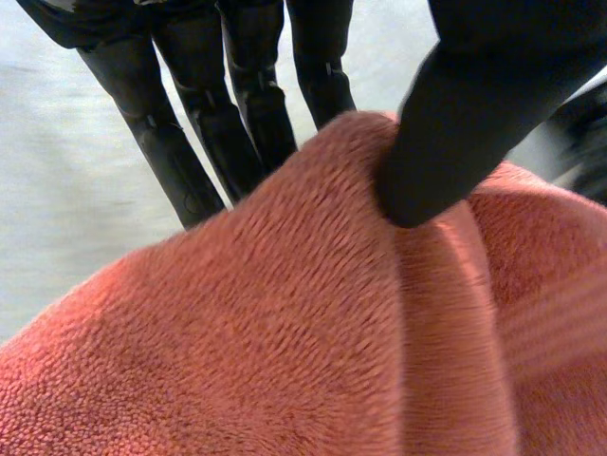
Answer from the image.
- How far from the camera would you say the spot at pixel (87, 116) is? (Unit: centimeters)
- In camera coordinates, the spot at pixel (87, 116) has a depth of 61.4cm.
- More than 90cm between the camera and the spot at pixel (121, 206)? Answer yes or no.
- No
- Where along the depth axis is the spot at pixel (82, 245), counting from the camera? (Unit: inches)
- The spot at pixel (82, 245) appears at a camera distance of 21.8in.
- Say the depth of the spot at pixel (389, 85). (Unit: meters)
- The spot at pixel (389, 85) sits 1.020m from the camera.
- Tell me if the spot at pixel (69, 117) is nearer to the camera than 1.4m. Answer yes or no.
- Yes
